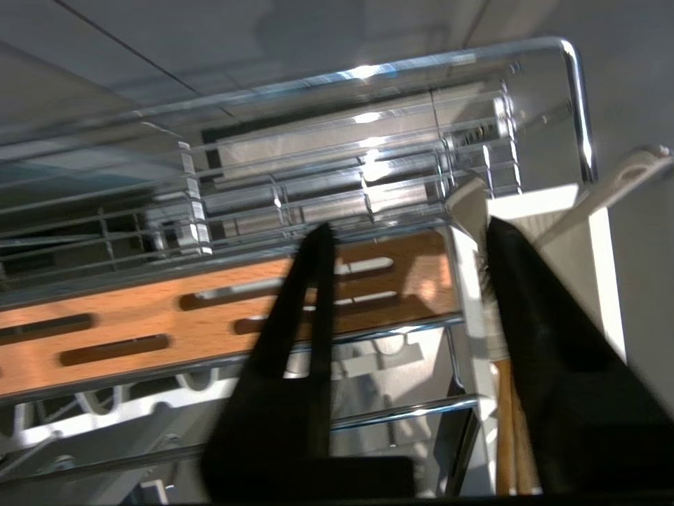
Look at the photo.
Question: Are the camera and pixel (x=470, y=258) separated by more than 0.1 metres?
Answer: Yep

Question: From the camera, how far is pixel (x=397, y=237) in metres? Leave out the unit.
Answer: 0.229

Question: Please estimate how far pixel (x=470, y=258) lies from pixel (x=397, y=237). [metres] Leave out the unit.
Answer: 0.038

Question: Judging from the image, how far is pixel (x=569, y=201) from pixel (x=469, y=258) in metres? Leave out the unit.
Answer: 0.062

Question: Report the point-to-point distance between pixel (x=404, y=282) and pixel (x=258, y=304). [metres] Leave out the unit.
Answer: 0.076

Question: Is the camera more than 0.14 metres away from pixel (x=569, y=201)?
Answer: Yep

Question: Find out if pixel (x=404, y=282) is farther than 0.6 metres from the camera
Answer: Nope

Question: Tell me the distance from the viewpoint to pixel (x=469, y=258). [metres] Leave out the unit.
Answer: 0.220

